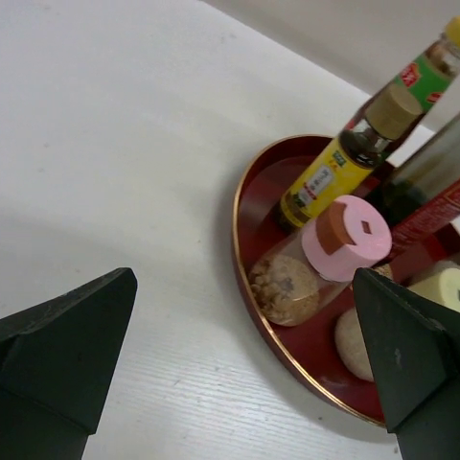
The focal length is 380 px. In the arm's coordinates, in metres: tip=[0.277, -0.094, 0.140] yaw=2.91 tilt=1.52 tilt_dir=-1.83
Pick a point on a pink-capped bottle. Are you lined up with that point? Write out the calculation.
Pink-capped bottle: at (301, 275)
Spot straight below the gripper: (157, 366)
Gap right in the picture ~ 0.072 m
Gap up in the picture ~ 0.051 m
Picture right, in the arm's axes = (cos(yaw), sin(yaw)) = (cos(2.91), sin(2.91)) = (-0.973, 0.230)
Picture up, in the arm's axes = (-sin(yaw), cos(yaw)) = (-0.230, -0.973)
Move = gap right * picture right + gap up * picture up = 0.072 * (-0.973, 0.230) + 0.051 * (-0.230, -0.973) = (-0.082, -0.033) m
Target = tip + move = (0.277, -0.094) + (-0.082, -0.033) = (0.195, -0.127) m
Distance to move = sqrt((-0.082)**2 + (-0.033)**2) = 0.088 m
Lined up (within 0.02 m)? 0.088 >= 0.02, so no
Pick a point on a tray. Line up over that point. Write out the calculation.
Tray: at (303, 347)
Spot straight below the gripper: (157, 366)
Gap right in the picture ~ 0.111 m
Gap up in the picture ~ 0.027 m
Picture right, in the arm's axes = (cos(yaw), sin(yaw)) = (cos(2.91), sin(2.91)) = (-0.973, 0.230)
Picture up, in the arm's axes = (-sin(yaw), cos(yaw)) = (-0.230, -0.973)
Move = gap right * picture right + gap up * picture up = 0.111 * (-0.973, 0.230) + 0.027 * (-0.230, -0.973) = (-0.114, -0.001) m
Target = tip + move = (0.277, -0.094) + (-0.114, -0.001) = (0.163, -0.095) m
Distance to move = sqrt((-0.114)**2 + (-0.001)**2) = 0.114 m
Lined up to begin with (within 0.02 m)? 0.114 >= 0.02, so no
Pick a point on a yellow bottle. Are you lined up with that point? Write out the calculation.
Yellow bottle: at (354, 152)
Spot straight below the gripper: (157, 366)
Gap right in the picture ~ 0.093 m
Gap up in the picture ~ 0.133 m
Picture right, in the arm's axes = (cos(yaw), sin(yaw)) = (cos(2.91), sin(2.91)) = (-0.973, 0.230)
Picture up, in the arm's axes = (-sin(yaw), cos(yaw)) = (-0.230, -0.973)
Move = gap right * picture right + gap up * picture up = 0.093 * (-0.973, 0.230) + 0.133 * (-0.230, -0.973) = (-0.121, -0.108) m
Target = tip + move = (0.277, -0.094) + (-0.121, -0.108) = (0.156, -0.202) m
Distance to move = sqrt((-0.121)**2 + (-0.108)**2) = 0.162 m
Lined up (within 0.02 m)? 0.162 >= 0.02, so no
